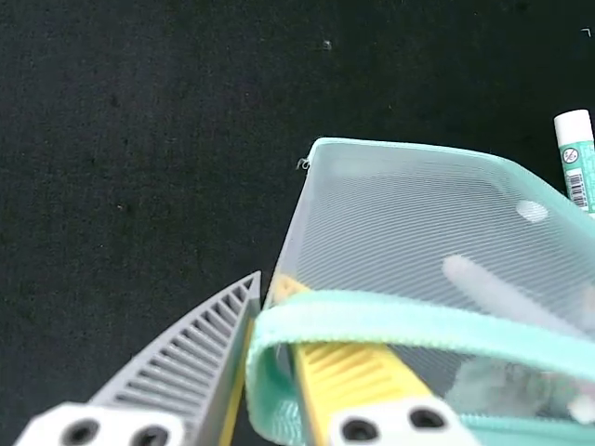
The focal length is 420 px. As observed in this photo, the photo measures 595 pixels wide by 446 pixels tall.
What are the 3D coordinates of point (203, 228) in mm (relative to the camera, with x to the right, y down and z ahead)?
(-54, 7, 270)

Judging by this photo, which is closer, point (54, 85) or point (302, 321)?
point (302, 321)

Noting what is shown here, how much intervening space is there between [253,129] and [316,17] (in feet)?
0.279

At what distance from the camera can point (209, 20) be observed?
0.903 feet

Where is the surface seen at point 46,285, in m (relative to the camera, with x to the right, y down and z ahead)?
(-0.151, 0.042, 0.265)

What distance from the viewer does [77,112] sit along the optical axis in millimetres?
270

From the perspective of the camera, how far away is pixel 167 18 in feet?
0.900

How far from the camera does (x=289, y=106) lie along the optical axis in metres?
0.275

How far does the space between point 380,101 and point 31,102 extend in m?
0.224

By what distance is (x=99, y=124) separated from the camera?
0.885 feet

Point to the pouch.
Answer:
(418, 224)

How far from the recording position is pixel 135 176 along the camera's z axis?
26.9cm

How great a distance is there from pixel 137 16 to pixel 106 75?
0.043 meters

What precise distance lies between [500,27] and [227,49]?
0.182 meters

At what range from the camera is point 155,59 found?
0.895 feet

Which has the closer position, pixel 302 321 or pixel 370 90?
pixel 302 321

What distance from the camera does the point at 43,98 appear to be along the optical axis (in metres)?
0.269
